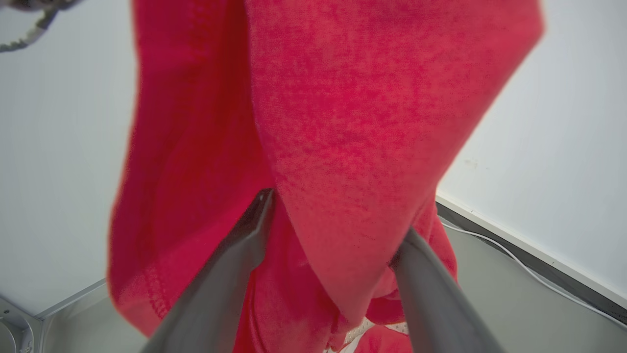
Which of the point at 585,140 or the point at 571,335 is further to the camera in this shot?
the point at 571,335

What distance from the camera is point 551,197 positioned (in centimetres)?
45.7

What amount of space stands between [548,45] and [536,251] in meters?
0.412

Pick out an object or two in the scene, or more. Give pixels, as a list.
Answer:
- red fabric (342, 123)

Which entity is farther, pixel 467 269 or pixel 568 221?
pixel 467 269

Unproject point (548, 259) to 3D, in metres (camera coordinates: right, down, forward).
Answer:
(0.495, 0.177, 0.492)

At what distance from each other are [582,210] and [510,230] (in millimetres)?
145

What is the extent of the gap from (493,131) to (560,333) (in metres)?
0.429

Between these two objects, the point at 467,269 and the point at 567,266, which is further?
the point at 467,269

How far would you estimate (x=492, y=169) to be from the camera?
53.7 centimetres

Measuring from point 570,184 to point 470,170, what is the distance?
7.20 inches

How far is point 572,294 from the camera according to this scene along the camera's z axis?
1.533 ft

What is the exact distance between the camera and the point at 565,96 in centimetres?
39.4

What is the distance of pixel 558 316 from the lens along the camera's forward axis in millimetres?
481

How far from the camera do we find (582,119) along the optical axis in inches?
15.10

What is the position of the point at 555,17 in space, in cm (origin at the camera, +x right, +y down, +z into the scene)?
(39.3, -25.7, 37.0)

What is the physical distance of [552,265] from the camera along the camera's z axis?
1.609 ft

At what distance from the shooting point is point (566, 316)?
0.474 metres
